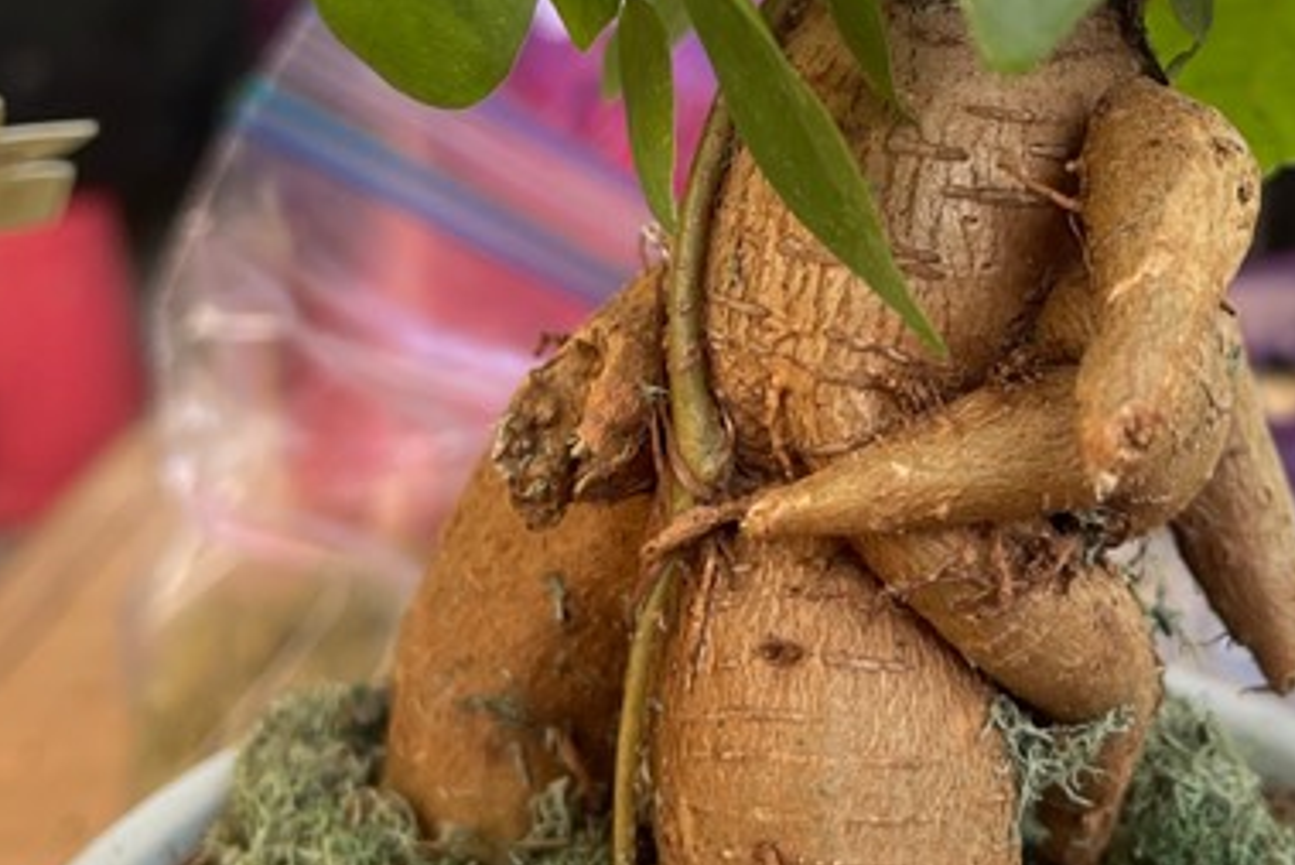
From this vantage point, how far off is the clear plastic bag near (350, 357)?
About 45.7 cm.
